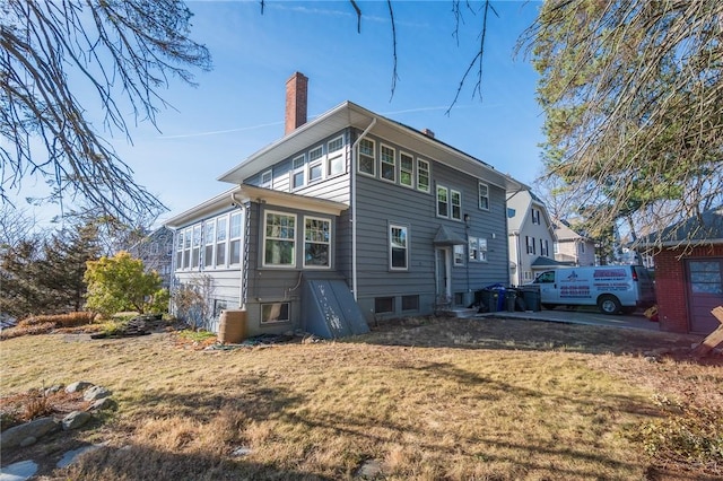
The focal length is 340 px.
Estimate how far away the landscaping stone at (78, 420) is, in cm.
329.5
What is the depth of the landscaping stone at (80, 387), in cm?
443.6
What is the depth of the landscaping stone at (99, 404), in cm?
371.8
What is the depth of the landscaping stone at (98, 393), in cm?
407.8
